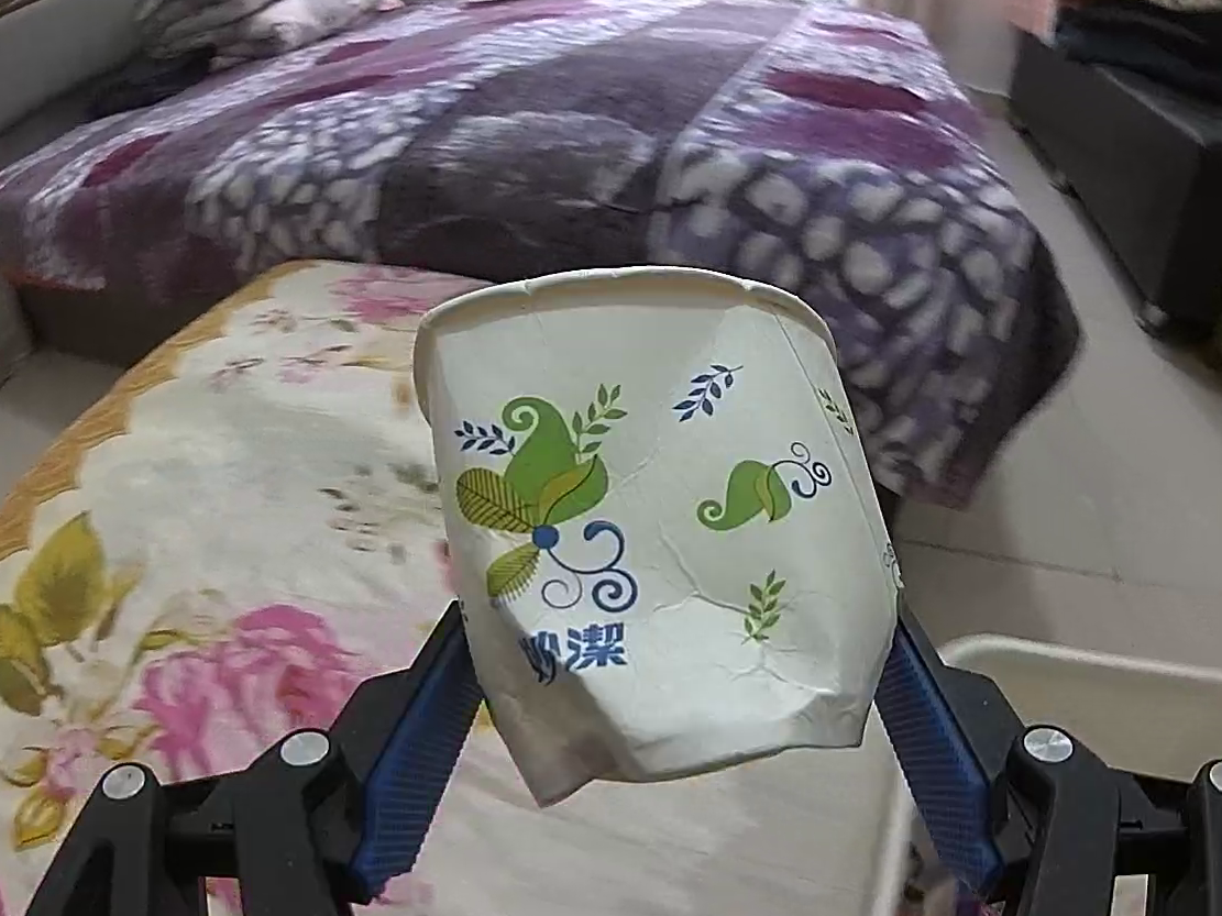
Exceeds 3 cm in width: the crumpled paper cup at pixel (653, 529)? Write 1 for yes and 0 for no.

1

Give me the depth of the white bin at pixel (1130, 684). [cm] A rough figure will do.

27

Find the depth of the crumpled paper cup at pixel (653, 529). [cm] A rough figure will do.

9

